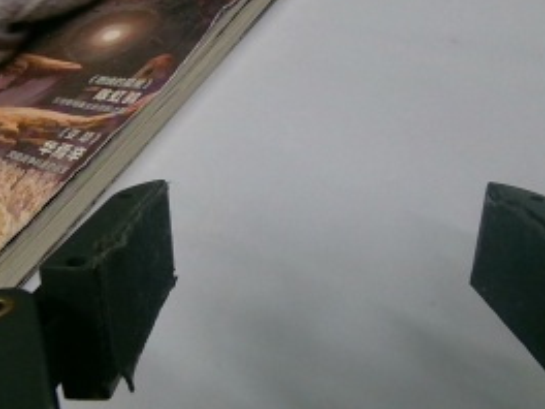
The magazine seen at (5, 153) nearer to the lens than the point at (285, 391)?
Nope.
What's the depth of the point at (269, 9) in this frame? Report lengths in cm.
Around 23.2 cm.
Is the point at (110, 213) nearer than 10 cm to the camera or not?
Yep.
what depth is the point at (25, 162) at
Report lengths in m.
Around 0.174 m.
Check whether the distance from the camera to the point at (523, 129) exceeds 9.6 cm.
Yep.
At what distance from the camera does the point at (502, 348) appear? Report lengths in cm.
Around 11.2 cm.
